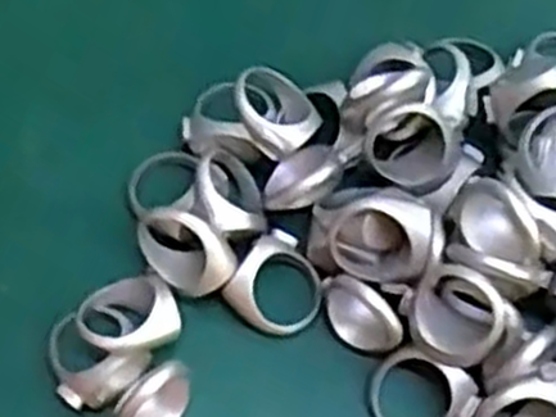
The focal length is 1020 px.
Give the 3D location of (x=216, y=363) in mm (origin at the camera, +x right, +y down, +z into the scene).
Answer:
(-14, 35, 231)

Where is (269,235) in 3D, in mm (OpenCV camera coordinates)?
(-2, 6, 237)

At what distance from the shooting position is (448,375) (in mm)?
224

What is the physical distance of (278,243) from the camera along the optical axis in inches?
9.32

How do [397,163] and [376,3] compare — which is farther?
[376,3]

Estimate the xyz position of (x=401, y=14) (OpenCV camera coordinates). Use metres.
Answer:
(0.032, -0.050, 0.273)

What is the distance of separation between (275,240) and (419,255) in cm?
3.5

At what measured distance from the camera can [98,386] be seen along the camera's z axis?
0.734 ft

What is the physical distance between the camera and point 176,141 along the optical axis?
0.825 feet

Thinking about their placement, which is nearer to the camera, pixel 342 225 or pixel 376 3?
pixel 342 225

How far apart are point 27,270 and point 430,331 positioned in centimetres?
9.7

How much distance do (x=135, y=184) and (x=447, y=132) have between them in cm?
7.5

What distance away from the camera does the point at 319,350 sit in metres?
0.235

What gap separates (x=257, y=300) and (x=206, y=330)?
0.014 m

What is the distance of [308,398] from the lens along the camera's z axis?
232 millimetres

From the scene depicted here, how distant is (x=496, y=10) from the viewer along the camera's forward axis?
27.8 centimetres

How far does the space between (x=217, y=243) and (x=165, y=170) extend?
1.14 inches

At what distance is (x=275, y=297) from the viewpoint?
23.7 centimetres

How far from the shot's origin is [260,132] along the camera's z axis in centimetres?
23.8

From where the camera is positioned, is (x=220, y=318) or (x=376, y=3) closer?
(x=220, y=318)

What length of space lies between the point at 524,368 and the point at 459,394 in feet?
0.052
